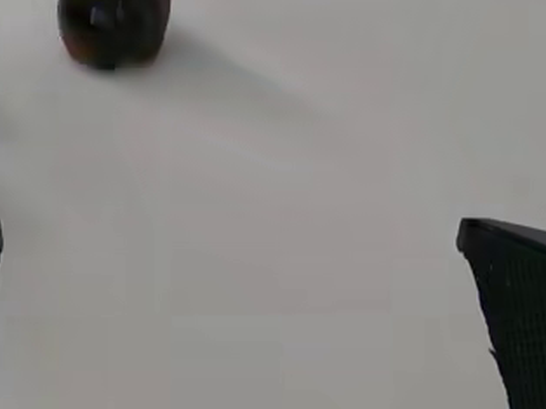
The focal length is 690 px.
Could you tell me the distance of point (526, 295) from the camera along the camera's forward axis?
93 mm

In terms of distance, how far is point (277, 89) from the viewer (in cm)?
38.2

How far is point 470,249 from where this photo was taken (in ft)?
0.350

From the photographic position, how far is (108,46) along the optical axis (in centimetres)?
35.7

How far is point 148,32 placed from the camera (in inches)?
14.34

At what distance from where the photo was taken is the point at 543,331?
89 millimetres

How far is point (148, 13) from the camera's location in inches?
14.08

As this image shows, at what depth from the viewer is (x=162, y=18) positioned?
0.369m
